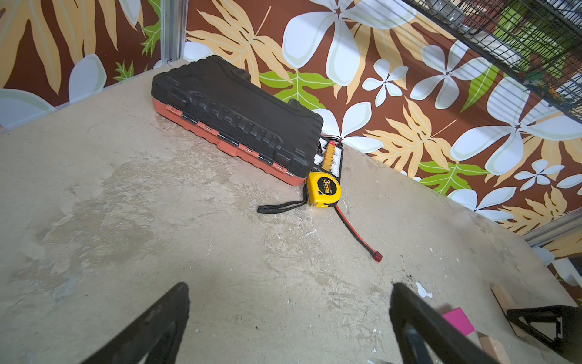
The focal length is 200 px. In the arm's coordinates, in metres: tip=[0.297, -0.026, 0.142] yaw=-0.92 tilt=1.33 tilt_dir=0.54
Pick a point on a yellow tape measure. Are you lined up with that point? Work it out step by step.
Yellow tape measure: at (324, 191)
Spot straight below the gripper: (223, 357)
Error right in the image ≈ 0.111 m
Error up in the image ≈ 0.201 m
Image right, in the arm's axes = (cos(yaw), sin(yaw)) = (cos(-0.92), sin(-0.92)) = (0.606, -0.796)
Image up, in the arm's axes = (-sin(yaw), cos(yaw)) = (0.796, 0.606)
Move = error right · image right + error up · image up = 0.111 · (0.606, -0.796) + 0.201 · (0.796, 0.606) = (0.227, 0.033) m
Goal = tip + move = (0.297, -0.026) + (0.227, 0.033) = (0.524, 0.007) m
Length of the move = √(0.227² + 0.033²) = 0.229 m
Lined up (within 0.02 m)? 0.229 ≥ 0.02, so no
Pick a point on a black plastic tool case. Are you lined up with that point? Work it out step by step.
Black plastic tool case: at (209, 89)
Spot straight below the gripper: (223, 357)
Error right in the image ≈ -0.106 m
Error up in the image ≈ 0.300 m
Image right, in the arm's axes = (cos(yaw), sin(yaw)) = (cos(-0.92), sin(-0.92)) = (0.606, -0.796)
Image up, in the arm's axes = (-sin(yaw), cos(yaw)) = (0.796, 0.606)
Move = error right · image right + error up · image up = -0.106 · (0.606, -0.796) + 0.300 · (0.796, 0.606) = (0.175, 0.266) m
Goal = tip + move = (0.297, -0.026) + (0.175, 0.266) = (0.472, 0.240) m
Length of the move = √(0.175² + 0.266²) = 0.318 m
Lined up (within 0.02 m)? 0.318 ≥ 0.02, so no
